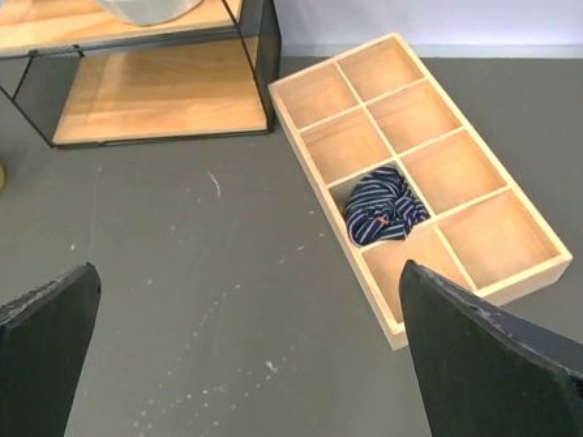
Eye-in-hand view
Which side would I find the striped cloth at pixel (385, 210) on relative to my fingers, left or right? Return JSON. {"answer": "right"}
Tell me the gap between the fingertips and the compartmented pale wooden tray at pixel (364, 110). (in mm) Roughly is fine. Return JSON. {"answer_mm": 423}
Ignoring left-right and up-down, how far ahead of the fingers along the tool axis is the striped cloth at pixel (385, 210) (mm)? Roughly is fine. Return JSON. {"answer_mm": 214}
